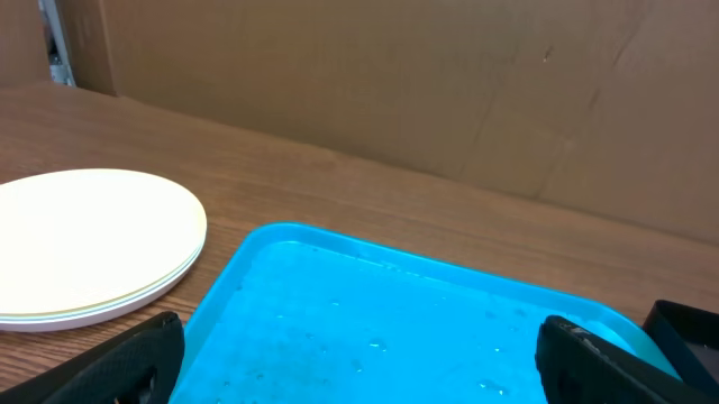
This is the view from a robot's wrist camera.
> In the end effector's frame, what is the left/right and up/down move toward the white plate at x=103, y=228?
232 mm left, 92 mm down
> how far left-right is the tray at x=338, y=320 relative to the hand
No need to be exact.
19 mm left
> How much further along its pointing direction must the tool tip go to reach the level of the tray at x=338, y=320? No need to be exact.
approximately 158 mm
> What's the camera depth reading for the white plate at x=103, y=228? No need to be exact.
approximately 326 mm
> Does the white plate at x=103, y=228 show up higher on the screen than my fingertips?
yes
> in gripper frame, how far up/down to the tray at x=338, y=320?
149 mm down
